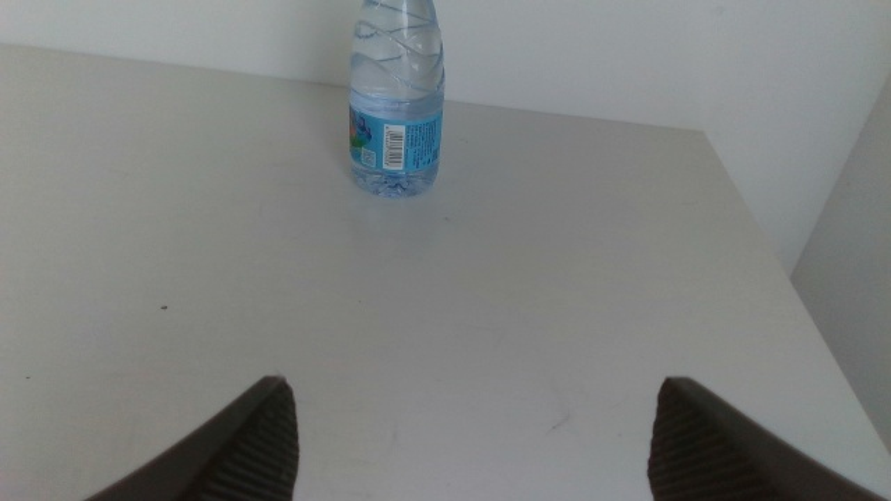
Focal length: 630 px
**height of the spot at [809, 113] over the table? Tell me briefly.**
It's 3.6 cm up.

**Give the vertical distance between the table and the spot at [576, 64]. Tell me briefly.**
Its height is 5.4 cm.

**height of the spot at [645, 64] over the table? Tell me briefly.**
It's 6.1 cm up.

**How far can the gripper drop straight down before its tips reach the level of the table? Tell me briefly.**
I'd estimate 13.3 cm.

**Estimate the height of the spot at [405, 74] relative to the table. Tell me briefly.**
Its height is 9.3 cm.

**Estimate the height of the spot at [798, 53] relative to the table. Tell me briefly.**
It's 8.7 cm up.

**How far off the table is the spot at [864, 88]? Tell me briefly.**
It's 6.5 cm up.

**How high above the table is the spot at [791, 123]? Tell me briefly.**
It's 2.4 cm up.

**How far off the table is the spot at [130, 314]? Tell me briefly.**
Its height is 0.0 cm.

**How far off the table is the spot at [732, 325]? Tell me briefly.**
Its height is 0.0 cm.

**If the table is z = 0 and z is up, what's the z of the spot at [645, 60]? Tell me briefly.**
Its height is 6.4 cm.

